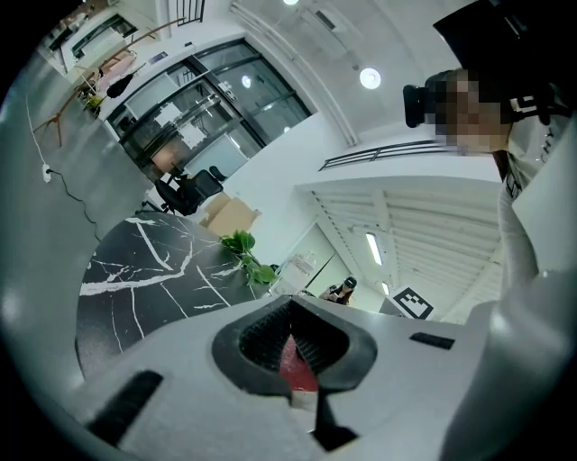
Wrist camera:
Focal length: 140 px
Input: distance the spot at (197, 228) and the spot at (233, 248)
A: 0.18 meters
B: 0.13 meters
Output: A
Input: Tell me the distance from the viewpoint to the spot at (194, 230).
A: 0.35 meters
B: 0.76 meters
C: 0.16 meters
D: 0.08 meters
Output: A
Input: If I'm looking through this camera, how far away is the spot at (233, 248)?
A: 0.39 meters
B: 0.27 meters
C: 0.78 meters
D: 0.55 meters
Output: D
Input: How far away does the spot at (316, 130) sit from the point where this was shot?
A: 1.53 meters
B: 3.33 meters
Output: B
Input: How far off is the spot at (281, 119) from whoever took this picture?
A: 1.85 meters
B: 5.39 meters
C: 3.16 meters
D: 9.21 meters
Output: C
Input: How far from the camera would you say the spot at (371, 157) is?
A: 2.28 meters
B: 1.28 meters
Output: A
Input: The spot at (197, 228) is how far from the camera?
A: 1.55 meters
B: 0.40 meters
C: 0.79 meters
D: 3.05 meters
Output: B
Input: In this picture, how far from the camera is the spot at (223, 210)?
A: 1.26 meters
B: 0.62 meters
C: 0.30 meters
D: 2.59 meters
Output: D
